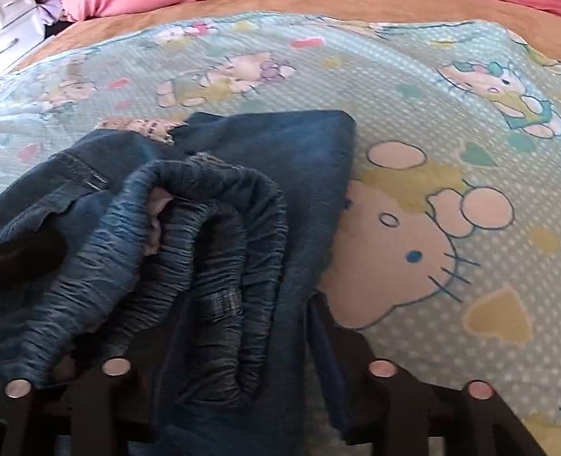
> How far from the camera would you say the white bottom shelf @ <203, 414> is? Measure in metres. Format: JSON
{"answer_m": null}
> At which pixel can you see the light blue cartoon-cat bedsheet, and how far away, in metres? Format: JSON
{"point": [502, 143], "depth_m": 0.185}
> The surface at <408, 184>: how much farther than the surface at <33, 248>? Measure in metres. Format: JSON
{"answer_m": 0.063}
